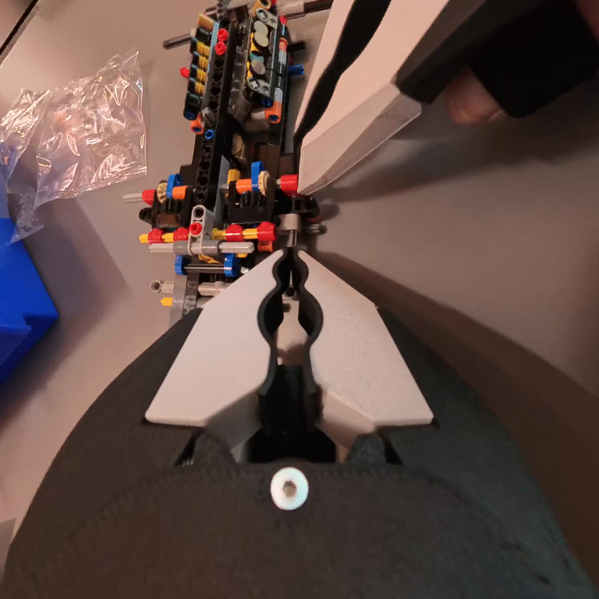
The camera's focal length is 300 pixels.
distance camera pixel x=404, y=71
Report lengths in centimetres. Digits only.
7
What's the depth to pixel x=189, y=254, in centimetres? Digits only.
14
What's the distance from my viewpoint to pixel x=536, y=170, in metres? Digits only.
0.13
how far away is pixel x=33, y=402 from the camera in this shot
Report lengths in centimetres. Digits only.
21
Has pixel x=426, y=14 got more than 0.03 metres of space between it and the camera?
Yes.
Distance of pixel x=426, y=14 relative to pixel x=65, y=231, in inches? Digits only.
10
